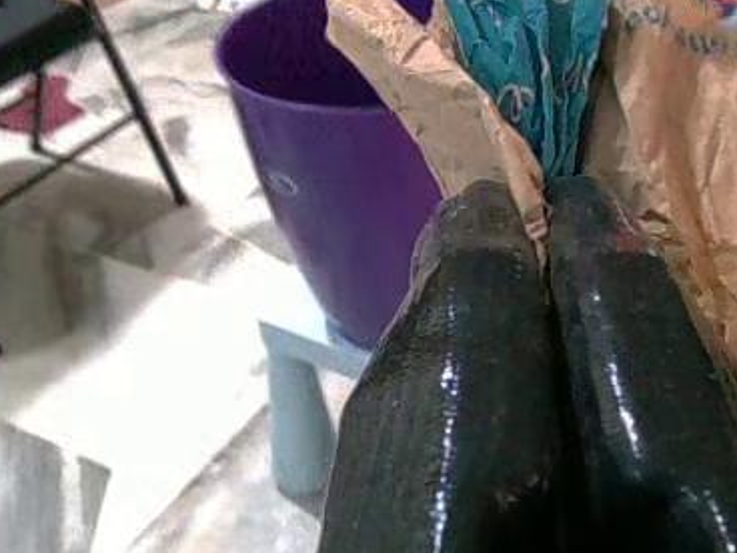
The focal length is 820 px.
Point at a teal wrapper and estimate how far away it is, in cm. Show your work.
Location: (519, 37)
Opposite edges: (454, 36), (596, 61)
Span in the image = sqrt((596 - 454)^2 + (61 - 36)^2) = 144 px
Physical span: about 2.0 cm
Depth = focal length * physical span / span in the image = 820 * 2.0 / 144 = 11.4 cm
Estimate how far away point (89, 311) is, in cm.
126.3
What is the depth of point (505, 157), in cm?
9.7
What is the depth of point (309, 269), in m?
0.75
